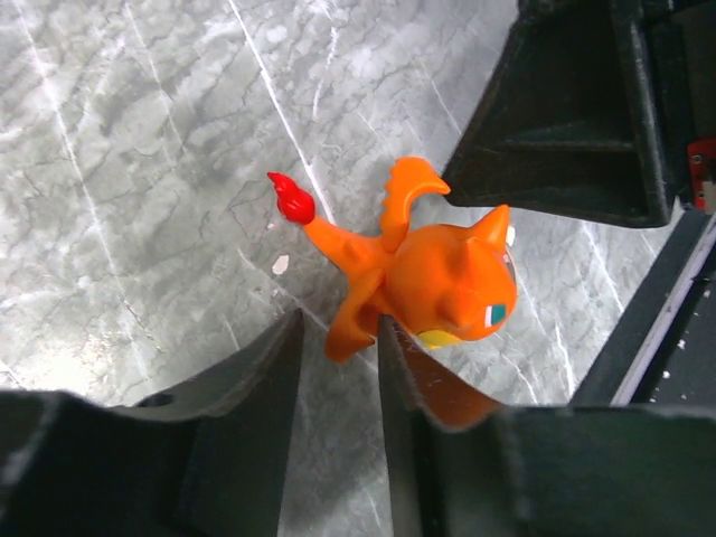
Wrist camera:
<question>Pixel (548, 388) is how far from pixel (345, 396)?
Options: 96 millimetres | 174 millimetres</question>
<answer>96 millimetres</answer>
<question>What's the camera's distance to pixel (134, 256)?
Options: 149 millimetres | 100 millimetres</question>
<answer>149 millimetres</answer>
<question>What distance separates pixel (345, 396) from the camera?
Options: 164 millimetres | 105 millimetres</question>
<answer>164 millimetres</answer>
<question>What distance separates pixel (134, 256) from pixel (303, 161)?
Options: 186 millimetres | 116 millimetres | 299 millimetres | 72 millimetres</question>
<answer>72 millimetres</answer>
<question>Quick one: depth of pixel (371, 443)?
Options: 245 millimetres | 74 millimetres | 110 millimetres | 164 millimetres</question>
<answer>164 millimetres</answer>
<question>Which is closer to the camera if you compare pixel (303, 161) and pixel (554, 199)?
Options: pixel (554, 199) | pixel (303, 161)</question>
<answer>pixel (554, 199)</answer>
